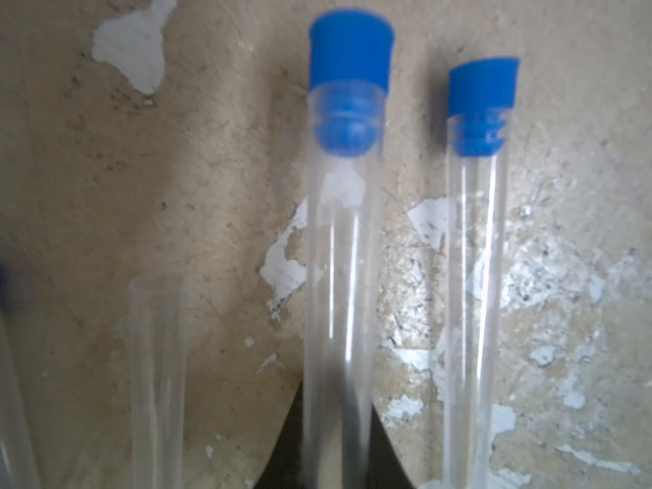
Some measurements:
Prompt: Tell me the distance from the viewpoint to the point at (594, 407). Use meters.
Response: About 0.097 m

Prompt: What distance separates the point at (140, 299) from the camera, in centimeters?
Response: About 9.3 cm

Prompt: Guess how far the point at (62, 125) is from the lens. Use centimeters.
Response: About 8.2 cm

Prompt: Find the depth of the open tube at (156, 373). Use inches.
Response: About 3.9 in

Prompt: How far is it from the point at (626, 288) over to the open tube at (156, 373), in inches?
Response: About 6.3 in

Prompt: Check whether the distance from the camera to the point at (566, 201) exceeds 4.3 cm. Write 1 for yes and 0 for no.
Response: 1

